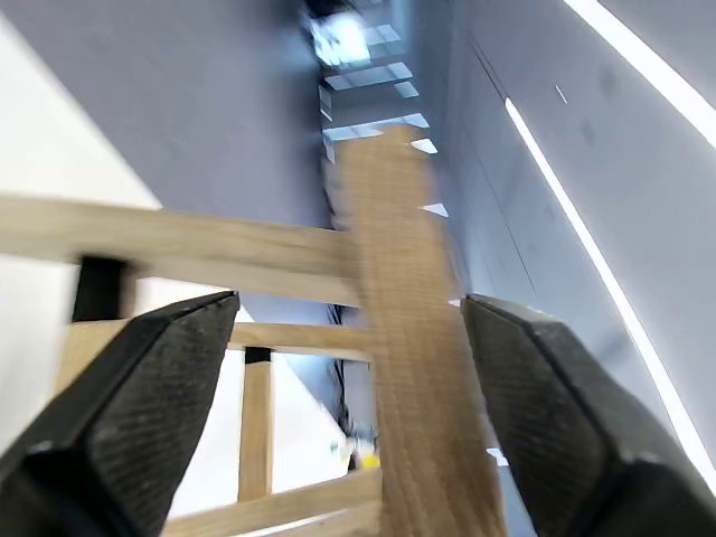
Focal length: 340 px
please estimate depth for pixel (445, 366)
Roughly 8.9 cm
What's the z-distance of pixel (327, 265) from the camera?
Roughly 10.8 cm
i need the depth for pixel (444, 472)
Roughly 8.0 cm
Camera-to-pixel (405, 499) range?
Roughly 7.8 cm
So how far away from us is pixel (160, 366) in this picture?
Roughly 6.3 cm
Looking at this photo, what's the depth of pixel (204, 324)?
Roughly 8.0 cm
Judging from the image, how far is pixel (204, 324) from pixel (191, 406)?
Roughly 1.8 cm
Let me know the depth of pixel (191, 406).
Roughly 7.5 cm
